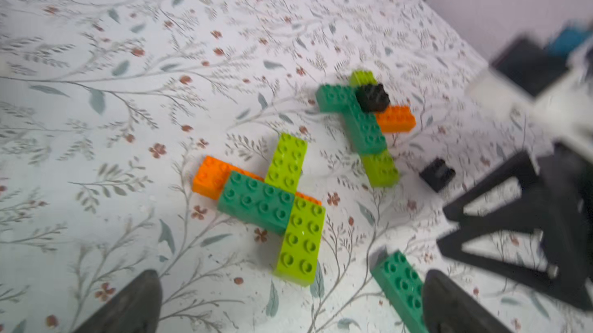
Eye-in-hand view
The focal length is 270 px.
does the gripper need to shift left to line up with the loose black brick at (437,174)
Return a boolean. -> False
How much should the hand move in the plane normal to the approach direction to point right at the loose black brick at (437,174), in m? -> Shift 0.183 meters right and 0.120 meters down.
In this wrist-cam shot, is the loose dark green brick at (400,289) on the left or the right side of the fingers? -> The loose dark green brick at (400,289)? right.
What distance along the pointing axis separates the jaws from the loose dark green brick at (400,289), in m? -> Roughly 0.099 meters ahead of the tips.
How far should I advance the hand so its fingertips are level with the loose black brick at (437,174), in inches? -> Roughly 8.9 inches ahead of the tips.
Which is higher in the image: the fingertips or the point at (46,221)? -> The point at (46,221) is higher in the image.
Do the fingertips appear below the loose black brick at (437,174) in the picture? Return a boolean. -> True.
